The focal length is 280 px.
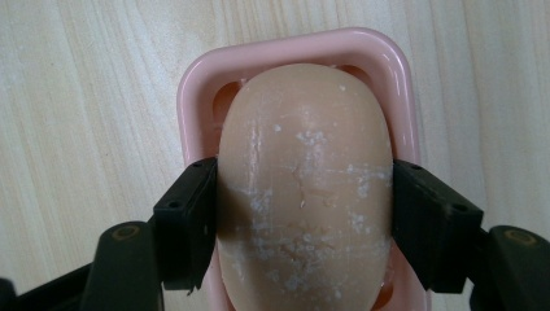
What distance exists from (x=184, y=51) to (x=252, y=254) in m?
0.10

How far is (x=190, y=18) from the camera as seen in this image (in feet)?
0.43

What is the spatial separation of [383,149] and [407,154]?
0.64 inches

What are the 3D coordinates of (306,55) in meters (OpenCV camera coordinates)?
(0.011, -0.035, 0.099)

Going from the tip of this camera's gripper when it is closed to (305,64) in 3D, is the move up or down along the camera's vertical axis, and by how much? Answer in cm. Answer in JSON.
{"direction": "up", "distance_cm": 3.9}

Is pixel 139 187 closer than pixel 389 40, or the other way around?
pixel 389 40

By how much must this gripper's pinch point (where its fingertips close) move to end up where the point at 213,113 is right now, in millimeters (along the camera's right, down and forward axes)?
(-32, -23, -4)

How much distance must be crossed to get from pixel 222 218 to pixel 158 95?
0.08 metres

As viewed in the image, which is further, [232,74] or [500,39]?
[500,39]

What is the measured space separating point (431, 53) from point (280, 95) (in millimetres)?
89

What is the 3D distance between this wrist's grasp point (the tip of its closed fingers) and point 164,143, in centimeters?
7.0

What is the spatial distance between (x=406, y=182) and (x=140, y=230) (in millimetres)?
70

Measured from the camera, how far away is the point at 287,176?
0.07 metres

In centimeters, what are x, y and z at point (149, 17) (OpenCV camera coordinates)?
(-6.0, -6.6, 13.4)

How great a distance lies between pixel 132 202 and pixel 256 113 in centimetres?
10.2

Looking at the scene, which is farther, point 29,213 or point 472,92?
point 29,213

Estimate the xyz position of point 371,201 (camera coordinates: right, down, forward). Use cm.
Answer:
(2.6, 1.3, 7.7)

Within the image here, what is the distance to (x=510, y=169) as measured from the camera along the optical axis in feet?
0.42

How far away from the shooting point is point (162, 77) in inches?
5.37

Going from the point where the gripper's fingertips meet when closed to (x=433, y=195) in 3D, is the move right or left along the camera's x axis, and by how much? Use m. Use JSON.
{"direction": "right", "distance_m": 0.031}

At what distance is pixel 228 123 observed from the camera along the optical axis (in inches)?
3.18

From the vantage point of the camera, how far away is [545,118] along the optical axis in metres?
0.12

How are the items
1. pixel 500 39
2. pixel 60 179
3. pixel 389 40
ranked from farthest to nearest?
pixel 60 179, pixel 500 39, pixel 389 40

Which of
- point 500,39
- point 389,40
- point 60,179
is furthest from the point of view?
point 60,179

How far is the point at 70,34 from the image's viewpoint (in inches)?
5.43

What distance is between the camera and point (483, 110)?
126mm

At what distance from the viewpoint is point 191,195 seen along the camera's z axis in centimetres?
6.9
